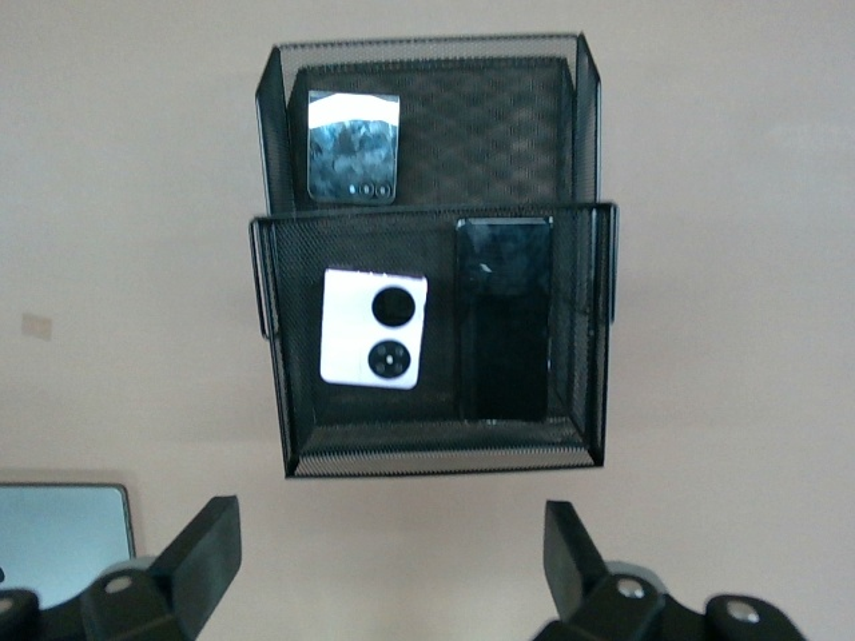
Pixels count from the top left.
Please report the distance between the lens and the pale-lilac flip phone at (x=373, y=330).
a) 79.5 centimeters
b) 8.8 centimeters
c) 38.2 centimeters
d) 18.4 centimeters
c) 38.2 centimeters
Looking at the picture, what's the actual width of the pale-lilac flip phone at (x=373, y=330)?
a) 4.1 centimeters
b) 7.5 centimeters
b) 7.5 centimeters
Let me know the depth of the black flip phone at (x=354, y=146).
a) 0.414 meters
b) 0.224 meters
a) 0.414 meters
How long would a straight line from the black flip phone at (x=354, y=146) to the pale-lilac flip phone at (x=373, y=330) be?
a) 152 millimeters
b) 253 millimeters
a) 152 millimeters
